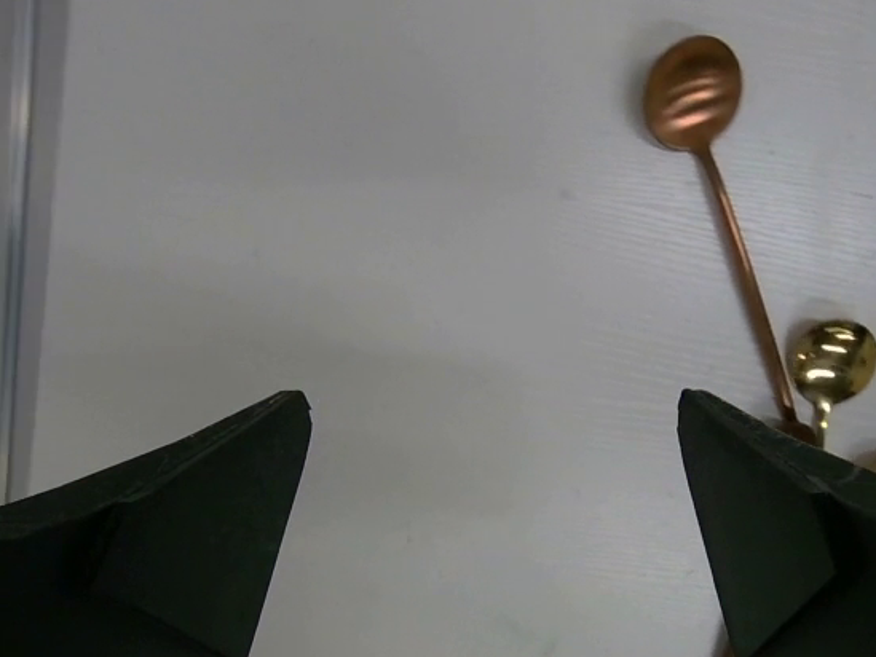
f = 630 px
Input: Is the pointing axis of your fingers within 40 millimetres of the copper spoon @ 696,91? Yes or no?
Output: no
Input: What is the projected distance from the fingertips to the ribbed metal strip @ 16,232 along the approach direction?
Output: approx. 162 millimetres
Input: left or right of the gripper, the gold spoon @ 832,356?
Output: right
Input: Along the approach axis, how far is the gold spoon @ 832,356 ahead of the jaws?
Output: approx. 101 millimetres
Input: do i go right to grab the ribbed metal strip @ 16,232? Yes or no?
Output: no
